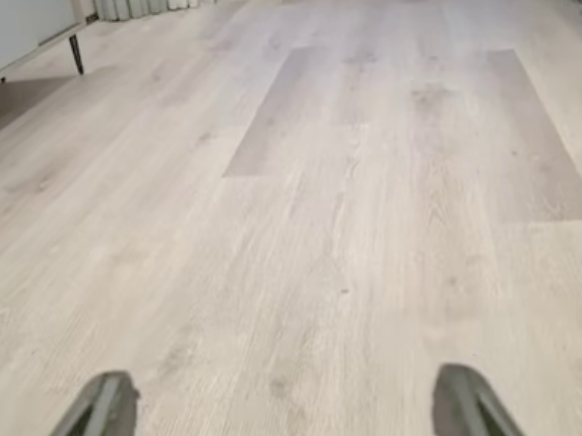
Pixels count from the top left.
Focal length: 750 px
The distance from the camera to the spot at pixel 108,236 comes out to 1.5 metres.
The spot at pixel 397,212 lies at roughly 1.4 metres from the camera.
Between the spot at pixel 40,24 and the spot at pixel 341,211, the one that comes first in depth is the spot at pixel 341,211.
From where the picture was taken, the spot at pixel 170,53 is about 3.0 metres away.
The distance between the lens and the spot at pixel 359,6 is 3.3 metres.
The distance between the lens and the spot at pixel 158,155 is 1.9 metres.
